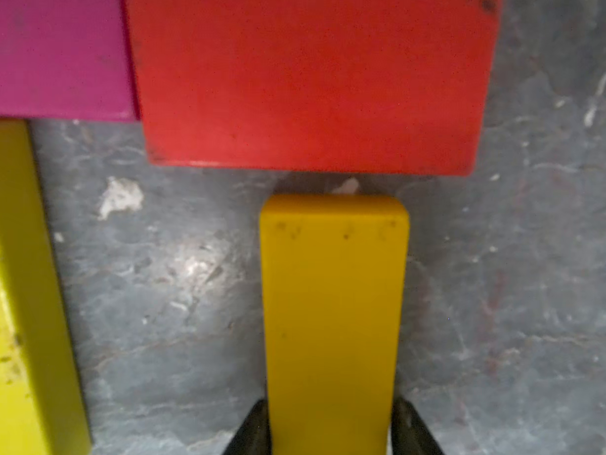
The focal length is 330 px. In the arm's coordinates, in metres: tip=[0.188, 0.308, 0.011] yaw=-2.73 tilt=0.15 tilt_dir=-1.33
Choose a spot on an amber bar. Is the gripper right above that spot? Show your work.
Amber bar: at (333, 318)
Where the gripper would land: (345, 414)
Gap right in the picture ≈ -0.002 m
Gap up in the picture ≈ 0.037 m
Picture right, in the arm's axes = (cos(yaw), sin(yaw)) = (cos(-2.73), sin(-2.73)) = (-0.916, -0.400)
Picture up, in the arm's axes = (-sin(yaw), cos(yaw)) = (0.400, -0.916)
Move = gap right * picture right + gap up * picture up = -0.002 * (-0.916, -0.400) + 0.037 * (0.400, -0.916) = (0.017, -0.033) m
Target = tip + move = (0.188, 0.308) + (0.017, -0.033) = (0.205, 0.275) m
Length of the move = sqrt(0.017^2 + (-0.033)^2) = 0.037 m
Lined up (within 0.02 m)? 0.037 >= 0.02, so no
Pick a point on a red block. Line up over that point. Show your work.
Red block: at (313, 70)
Where the gripper would land: (345, 414)
Gap right in the picture ≈ -0.006 m
Gap up in the picture ≈ 0.083 m
Picture right, in the arm's axes = (cos(yaw), sin(yaw)) = (cos(-2.73), sin(-2.73)) = (-0.916, -0.400)
Picture up, in the arm's axes = (-sin(yaw), cos(yaw)) = (0.400, -0.916)
Move = gap right * picture right + gap up * picture up = -0.006 * (-0.916, -0.400) + 0.083 * (0.400, -0.916) = (0.039, -0.074) m
Target = tip + move = (0.188, 0.308) + (0.039, -0.074) = (0.227, 0.234) m
Length of the move = sqrt(0.039^2 + (-0.074)^2) = 0.084 m
Lined up already (within 0.02 m)? 0.084 >= 0.02, so no
